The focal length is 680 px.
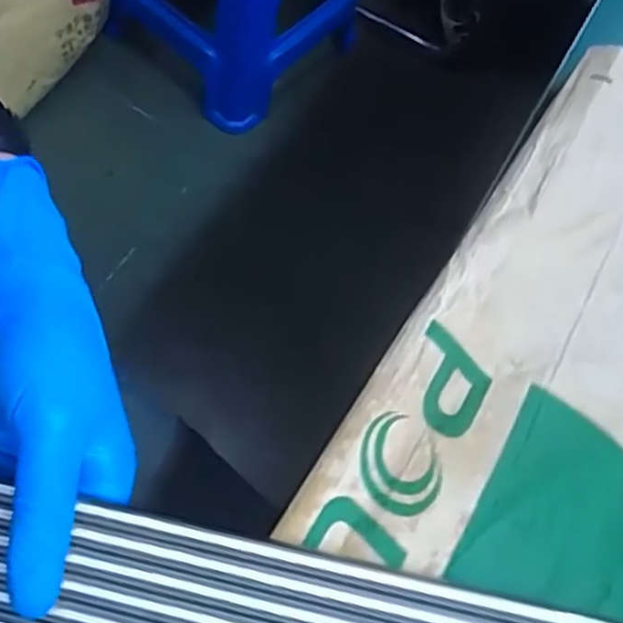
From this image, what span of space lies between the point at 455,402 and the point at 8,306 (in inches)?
7.02

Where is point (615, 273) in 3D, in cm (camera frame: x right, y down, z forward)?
(13.2, -2.0, 32.0)

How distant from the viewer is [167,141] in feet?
3.931

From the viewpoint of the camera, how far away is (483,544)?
272 mm

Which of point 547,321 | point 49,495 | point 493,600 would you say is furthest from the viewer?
point 547,321

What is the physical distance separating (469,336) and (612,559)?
3.50 inches

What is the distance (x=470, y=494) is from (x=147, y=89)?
3.629 feet

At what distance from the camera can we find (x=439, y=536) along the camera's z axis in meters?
0.269

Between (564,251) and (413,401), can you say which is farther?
(564,251)

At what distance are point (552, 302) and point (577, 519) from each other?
0.274 ft

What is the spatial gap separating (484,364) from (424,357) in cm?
2.7

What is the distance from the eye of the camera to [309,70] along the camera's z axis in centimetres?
130.9

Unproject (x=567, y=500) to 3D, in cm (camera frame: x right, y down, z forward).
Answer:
(9.3, 6.6, 28.4)

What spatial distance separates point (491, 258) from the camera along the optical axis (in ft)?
1.010

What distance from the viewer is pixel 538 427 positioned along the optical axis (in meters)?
0.291

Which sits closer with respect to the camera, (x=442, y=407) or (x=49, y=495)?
(x=49, y=495)

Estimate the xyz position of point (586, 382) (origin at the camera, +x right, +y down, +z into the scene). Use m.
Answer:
(0.109, 0.025, 0.300)

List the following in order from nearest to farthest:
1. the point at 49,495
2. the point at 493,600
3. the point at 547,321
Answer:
the point at 49,495 < the point at 493,600 < the point at 547,321

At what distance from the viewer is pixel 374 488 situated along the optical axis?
271mm

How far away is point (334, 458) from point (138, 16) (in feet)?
3.578

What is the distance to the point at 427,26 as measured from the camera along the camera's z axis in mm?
1319

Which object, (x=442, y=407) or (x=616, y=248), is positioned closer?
(x=442, y=407)

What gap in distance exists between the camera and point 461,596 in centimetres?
26.0
